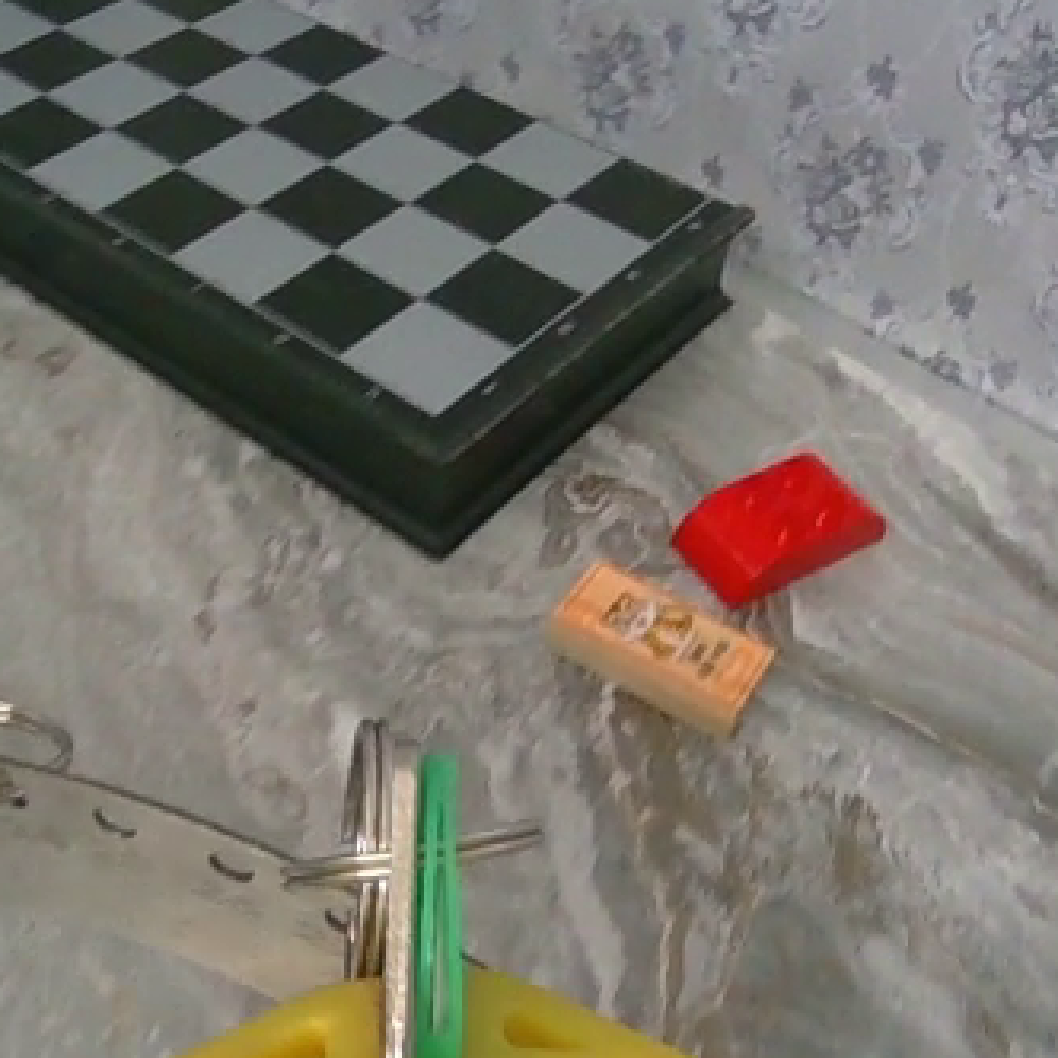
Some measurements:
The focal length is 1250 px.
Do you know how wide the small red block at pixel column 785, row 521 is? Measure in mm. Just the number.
35
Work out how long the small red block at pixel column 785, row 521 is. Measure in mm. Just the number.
58
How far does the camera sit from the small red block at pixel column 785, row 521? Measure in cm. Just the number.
38.5
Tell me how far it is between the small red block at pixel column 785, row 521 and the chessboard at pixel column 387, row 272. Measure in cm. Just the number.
15.6
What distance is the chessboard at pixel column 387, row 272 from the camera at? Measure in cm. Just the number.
42.6
